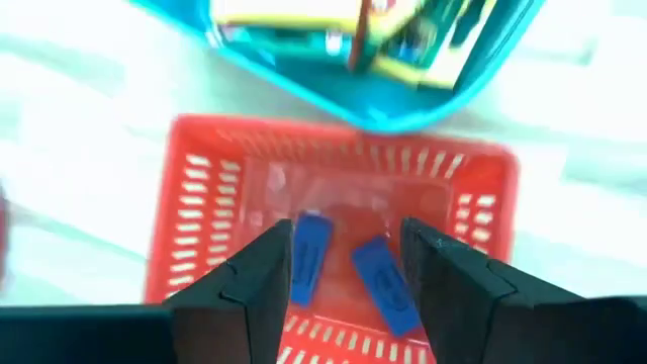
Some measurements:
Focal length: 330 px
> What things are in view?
A red slatted basket, two blue blocks, a blue container with colorful items, and dark gripper fingers are in view on a pale surface.
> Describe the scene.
A dark gripper reaches over a red slatted basket holding two blue blocks. Above it in the view is a blue container with yellow and green items inside. Both sit on a bright, pale surface, and the picture is somewhat blurry.
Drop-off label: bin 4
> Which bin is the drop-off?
The drop-off is bin 4.
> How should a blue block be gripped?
Gently, by its long sides.
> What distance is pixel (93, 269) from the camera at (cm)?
24.0 centimetres
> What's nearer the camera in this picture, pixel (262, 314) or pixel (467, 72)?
pixel (262, 314)
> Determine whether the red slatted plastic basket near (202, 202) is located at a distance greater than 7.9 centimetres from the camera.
yep
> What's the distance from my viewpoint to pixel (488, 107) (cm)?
17.6 centimetres
